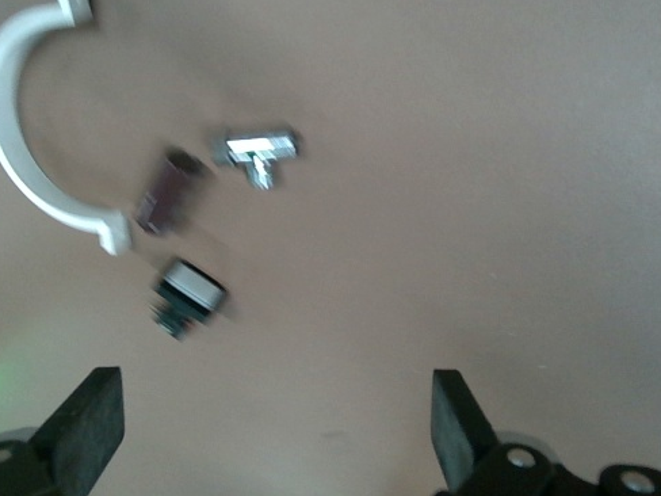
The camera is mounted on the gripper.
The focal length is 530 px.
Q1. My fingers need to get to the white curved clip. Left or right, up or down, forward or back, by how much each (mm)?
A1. About 191 millimeters left, 161 millimeters up and 213 millimeters forward.

